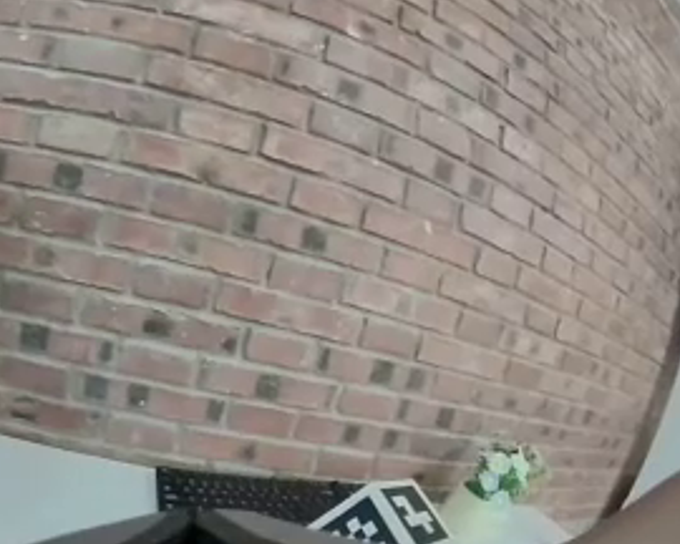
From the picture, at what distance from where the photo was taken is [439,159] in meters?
0.678

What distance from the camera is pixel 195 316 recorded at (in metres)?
0.508

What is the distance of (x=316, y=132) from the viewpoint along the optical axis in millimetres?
573

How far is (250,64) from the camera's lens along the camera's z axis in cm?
52.3

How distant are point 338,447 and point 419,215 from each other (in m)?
0.412

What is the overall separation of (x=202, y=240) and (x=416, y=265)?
355 millimetres

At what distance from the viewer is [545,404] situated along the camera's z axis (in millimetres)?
881

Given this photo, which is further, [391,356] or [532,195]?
[532,195]

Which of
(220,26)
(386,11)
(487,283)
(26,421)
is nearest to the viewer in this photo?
(26,421)

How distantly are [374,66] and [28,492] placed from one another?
0.793 meters

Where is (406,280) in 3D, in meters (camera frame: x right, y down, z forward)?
(0.110, 0.014, 0.663)

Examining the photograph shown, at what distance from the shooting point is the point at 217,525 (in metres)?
0.083

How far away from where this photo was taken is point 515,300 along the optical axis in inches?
31.06

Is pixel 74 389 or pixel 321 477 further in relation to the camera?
pixel 321 477

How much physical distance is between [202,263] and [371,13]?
19.46 inches

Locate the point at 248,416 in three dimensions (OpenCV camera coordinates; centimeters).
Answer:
(-13.4, 22.6, 55.5)

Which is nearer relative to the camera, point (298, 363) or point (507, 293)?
point (298, 363)

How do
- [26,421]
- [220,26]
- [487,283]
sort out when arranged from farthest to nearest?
[487,283] > [220,26] > [26,421]

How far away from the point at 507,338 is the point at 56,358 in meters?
0.817

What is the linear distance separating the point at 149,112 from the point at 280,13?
0.254 metres

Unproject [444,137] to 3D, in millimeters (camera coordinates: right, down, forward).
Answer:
(184, -228, 681)

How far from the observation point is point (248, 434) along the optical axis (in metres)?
0.556

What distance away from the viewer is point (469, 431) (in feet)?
2.537
